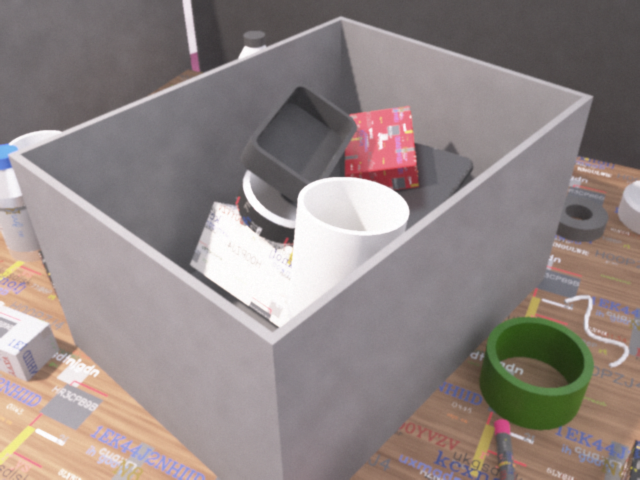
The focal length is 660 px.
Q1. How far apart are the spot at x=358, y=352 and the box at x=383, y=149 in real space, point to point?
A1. The 3D distance between the spot at x=358, y=352 and the box at x=383, y=149 comes to 25.1 centimetres.

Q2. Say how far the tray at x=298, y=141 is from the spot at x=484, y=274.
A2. The tray at x=298, y=141 and the spot at x=484, y=274 sit about 20.8 centimetres from each other.

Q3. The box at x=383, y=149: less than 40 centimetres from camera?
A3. no

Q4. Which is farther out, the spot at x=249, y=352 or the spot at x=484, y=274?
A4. In terms of distance to the camera, between the spot at x=249, y=352 and the spot at x=484, y=274 the larger belongs to the spot at x=484, y=274.

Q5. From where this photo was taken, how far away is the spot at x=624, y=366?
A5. Seen from the camera, the spot at x=624, y=366 lies at a depth of 63.3 centimetres.

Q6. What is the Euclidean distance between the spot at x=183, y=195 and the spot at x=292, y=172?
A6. Between the spot at x=183, y=195 and the spot at x=292, y=172, the distance is 16.7 centimetres.

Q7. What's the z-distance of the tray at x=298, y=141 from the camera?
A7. The camera sees the tray at x=298, y=141 at a depth of 61.7 centimetres.

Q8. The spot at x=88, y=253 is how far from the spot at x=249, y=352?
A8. The spot at x=88, y=253 lies at a distance from the spot at x=249, y=352 of about 18.5 centimetres.

